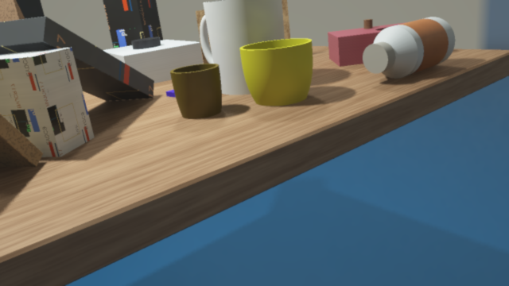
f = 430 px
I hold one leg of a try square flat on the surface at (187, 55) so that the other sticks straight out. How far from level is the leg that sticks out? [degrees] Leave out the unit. 0
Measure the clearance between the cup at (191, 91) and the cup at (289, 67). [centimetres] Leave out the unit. 2
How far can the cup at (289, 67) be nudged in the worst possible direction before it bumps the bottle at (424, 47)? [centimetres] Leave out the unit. 6
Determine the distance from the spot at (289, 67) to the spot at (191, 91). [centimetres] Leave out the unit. 9
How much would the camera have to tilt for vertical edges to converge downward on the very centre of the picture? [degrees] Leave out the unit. 71
